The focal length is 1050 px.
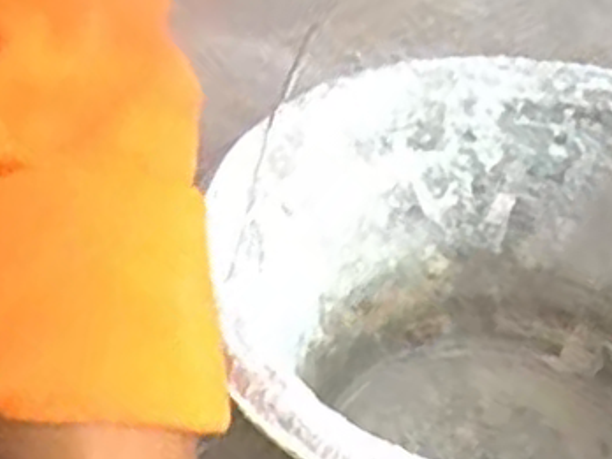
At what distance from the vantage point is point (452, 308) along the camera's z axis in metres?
0.54

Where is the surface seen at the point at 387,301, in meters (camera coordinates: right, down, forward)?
(0.040, 0.036, 0.511)

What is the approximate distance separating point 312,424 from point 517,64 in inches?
9.06

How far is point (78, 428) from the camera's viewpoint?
0.843 ft

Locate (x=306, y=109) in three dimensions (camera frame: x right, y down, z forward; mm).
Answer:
(1, -50, 448)

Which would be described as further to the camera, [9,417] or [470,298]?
[470,298]

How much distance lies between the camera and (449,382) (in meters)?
0.53

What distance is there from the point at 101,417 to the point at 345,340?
0.26 m

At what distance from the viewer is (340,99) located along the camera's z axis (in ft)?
1.50

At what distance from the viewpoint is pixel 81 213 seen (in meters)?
0.27

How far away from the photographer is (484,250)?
0.52m

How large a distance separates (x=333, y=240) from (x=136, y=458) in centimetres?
22.3

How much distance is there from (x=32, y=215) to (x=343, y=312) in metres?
0.25

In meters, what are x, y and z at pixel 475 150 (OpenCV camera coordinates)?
(0.079, -0.036, 0.489)

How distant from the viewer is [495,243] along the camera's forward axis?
513 mm

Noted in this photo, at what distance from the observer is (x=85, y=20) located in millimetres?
272

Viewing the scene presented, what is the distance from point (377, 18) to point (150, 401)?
631 millimetres

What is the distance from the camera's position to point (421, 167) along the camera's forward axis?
0.49 metres

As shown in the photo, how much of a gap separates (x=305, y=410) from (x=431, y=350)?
23.0 cm
